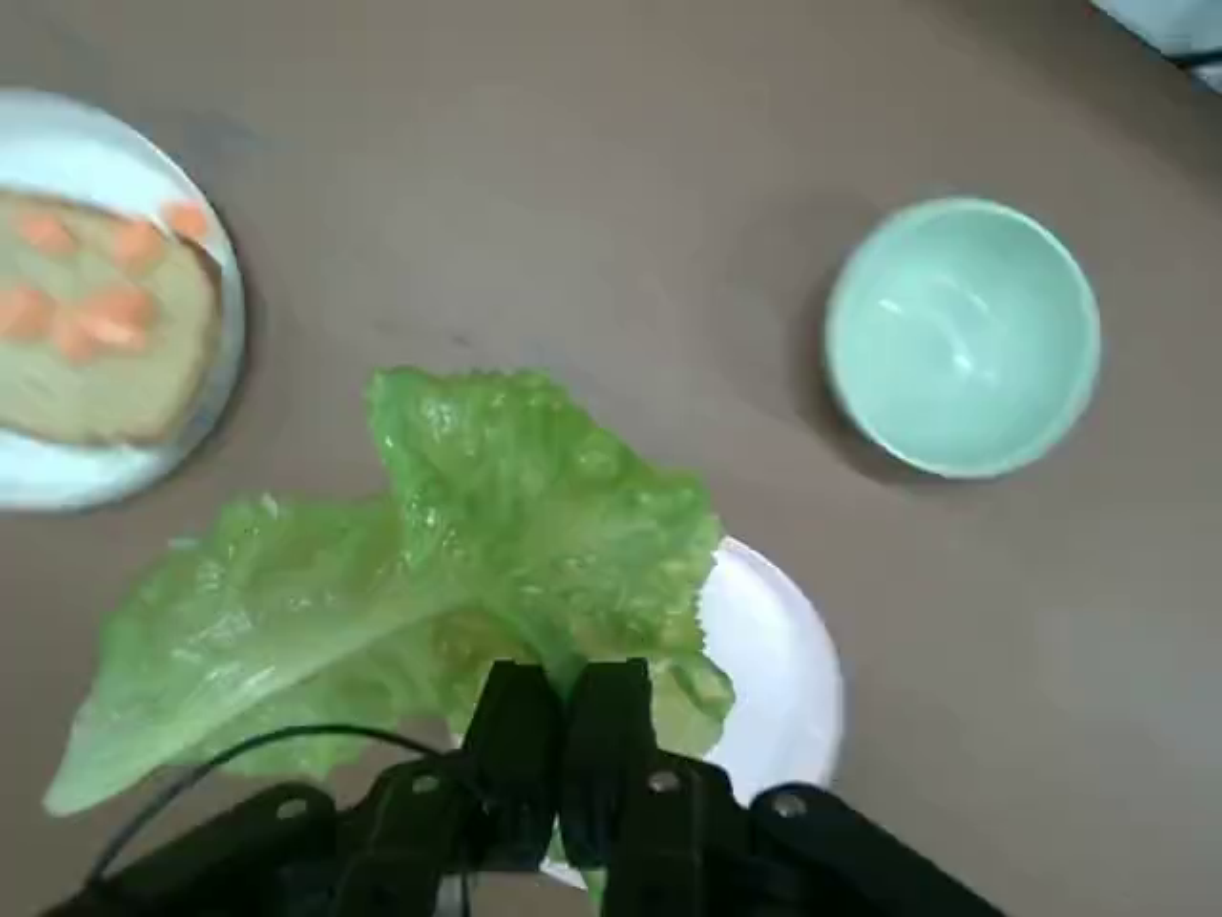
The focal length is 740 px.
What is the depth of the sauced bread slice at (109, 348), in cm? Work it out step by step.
Physical span: about 10.5 cm
Endpoints: (109, 214), (109, 444)
Apparent span = 444 - 214 = 230 px
Distance = focal length * physical span / apparent span = 740 * 10.5 / 230 = 33.8 cm
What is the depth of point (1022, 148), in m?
0.37
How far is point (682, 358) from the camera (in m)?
0.37
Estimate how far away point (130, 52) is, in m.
0.35
